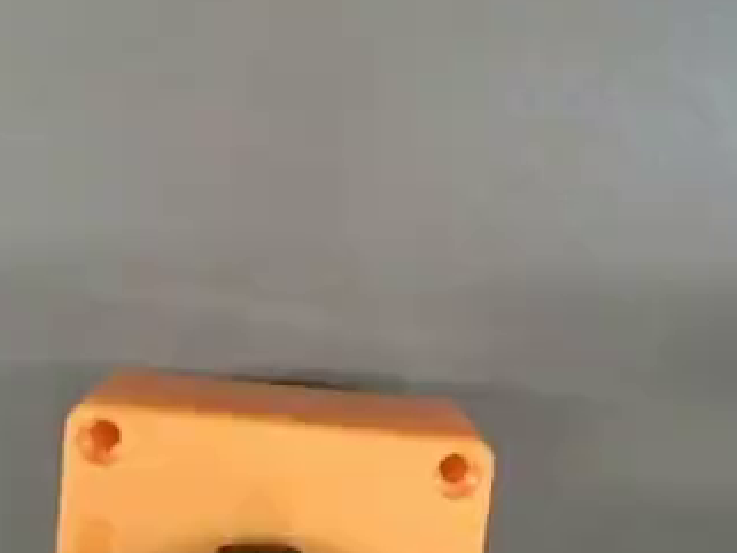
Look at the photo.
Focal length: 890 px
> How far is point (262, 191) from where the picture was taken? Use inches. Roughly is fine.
Roughly 9 in from the viewpoint.
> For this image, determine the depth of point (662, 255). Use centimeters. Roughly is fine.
24 cm from the camera.
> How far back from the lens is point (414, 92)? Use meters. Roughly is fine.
Point (414, 92) sits about 0.23 m away.
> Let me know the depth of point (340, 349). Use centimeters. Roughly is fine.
Maybe 23 cm.
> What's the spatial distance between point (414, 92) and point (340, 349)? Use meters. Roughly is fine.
Roughly 0.07 m in a straight line.
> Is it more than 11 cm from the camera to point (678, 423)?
yes
